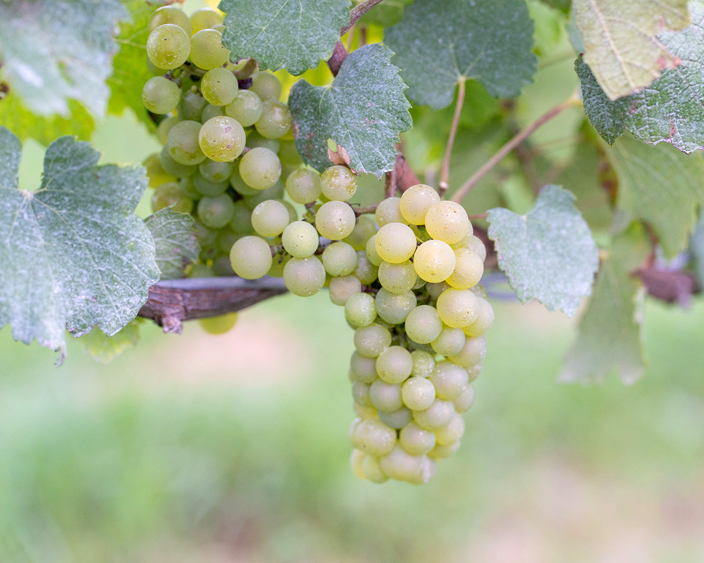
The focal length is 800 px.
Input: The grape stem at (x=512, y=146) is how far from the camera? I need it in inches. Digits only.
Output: 12.8
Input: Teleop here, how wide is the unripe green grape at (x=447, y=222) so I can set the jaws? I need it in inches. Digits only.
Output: 0.6
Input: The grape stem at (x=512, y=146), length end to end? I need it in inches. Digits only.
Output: 2.5
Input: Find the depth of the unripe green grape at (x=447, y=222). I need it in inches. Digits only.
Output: 9.2
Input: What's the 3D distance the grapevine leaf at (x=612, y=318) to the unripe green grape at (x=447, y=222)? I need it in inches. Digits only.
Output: 7.0
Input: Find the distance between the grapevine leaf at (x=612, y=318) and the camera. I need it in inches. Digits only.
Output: 15.0
